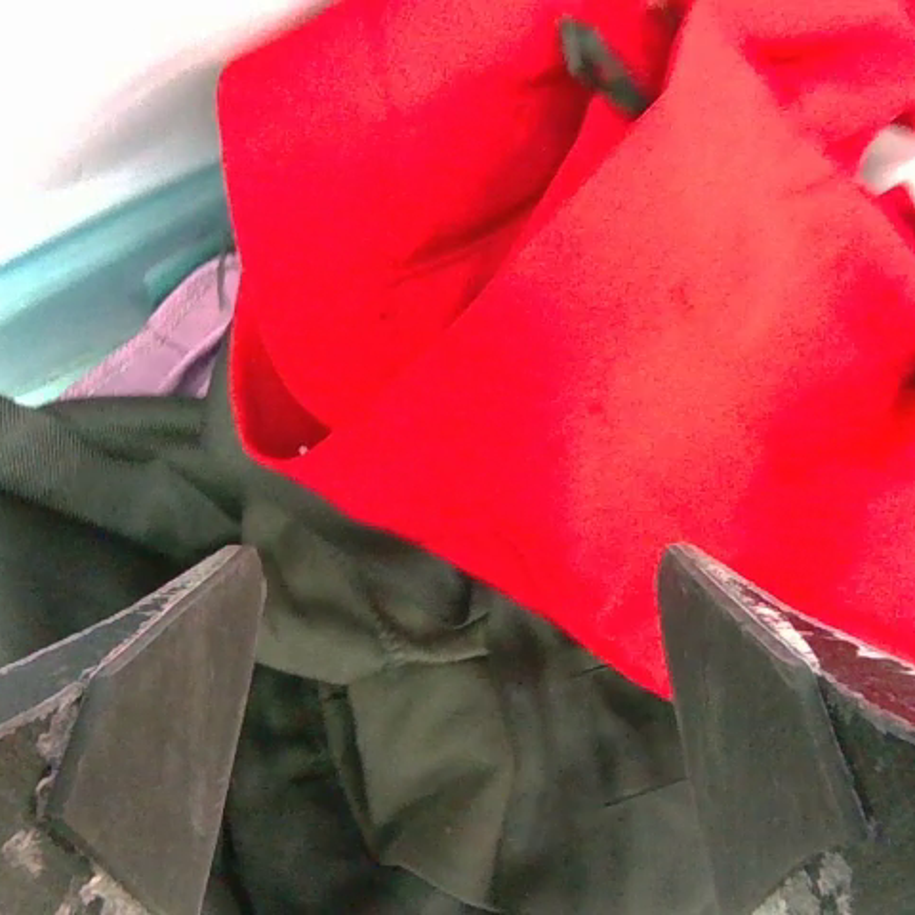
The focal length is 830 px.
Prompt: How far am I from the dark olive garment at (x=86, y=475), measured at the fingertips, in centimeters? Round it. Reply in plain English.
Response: About 15 centimeters straight-line.

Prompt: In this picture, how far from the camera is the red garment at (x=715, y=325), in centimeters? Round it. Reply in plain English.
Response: It's roughly 22 centimeters from the lens.

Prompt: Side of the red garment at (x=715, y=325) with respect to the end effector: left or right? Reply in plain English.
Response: It's right for the red garment at (x=715, y=325).

